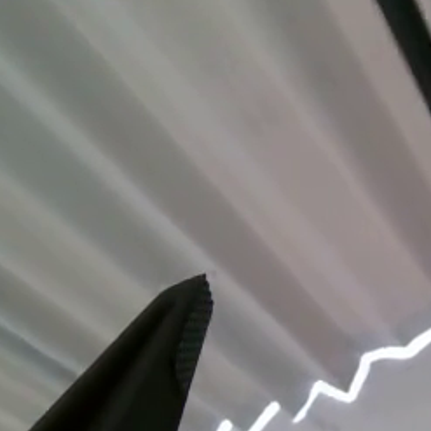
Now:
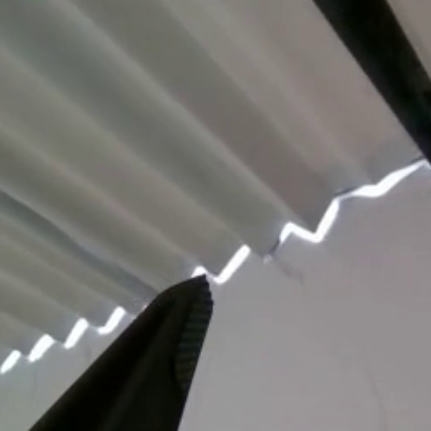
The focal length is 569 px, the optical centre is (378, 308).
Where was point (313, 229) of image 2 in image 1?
[345, 388]
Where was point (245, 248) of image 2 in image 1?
[274, 405]
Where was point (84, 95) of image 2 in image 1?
[150, 273]
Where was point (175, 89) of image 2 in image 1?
[234, 268]
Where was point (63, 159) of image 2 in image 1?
[118, 327]
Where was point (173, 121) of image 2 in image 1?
[227, 293]
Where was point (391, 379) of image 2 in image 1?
out of view
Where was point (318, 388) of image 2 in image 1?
out of view
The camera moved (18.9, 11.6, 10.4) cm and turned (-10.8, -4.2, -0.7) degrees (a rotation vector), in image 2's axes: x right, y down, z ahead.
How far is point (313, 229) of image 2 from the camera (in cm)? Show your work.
Same point in image 1: (345, 388)
Lens distortion: small
With the camera's turn undone = (345, 388) rotated by (10.8, 4.2, 0.7) degrees = (387, 280)
Shift in x = 387 - 313 = 74 px
Pixels from centre = 387 - 378 = 9 px
Depth = (focal length · move right - pixels from centre · move ahead) / shift = (569 · 18.9 - 9 · 10.4) / 74 = (10754.1 - 93.6) / 74 = 10660.5 / 74 = 144.1 cm
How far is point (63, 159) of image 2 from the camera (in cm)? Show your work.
Same point in image 1: (118, 327)
Lens distortion: small
With the camera's turn undone = (118, 327) rotated by (10.8, 4.2, 0.7) degrees = (165, 217)
Shift in x = 165 - 63 = 102 px
Pixels from centre = 165 - 378 = -213 px
Depth = (focal length · move right - pixels from centre · move ahead) / shift = (569 · 18.9 - (-213) · 10.4) / 102 = (10754.1 - (-2215.2)) / 102 = 12969.3 / 102 = 127.1 cm
